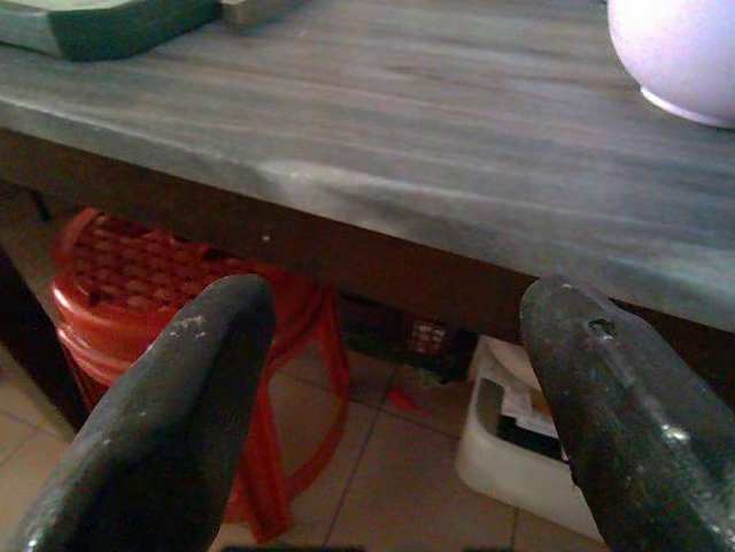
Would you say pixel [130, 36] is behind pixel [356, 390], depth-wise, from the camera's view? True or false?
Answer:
False.
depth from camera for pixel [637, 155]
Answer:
19.2 cm.
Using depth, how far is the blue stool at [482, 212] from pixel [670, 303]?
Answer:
I'd need a view that shows the blue stool, and this one doesn't.
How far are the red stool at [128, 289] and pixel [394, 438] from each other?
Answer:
55.4 cm.
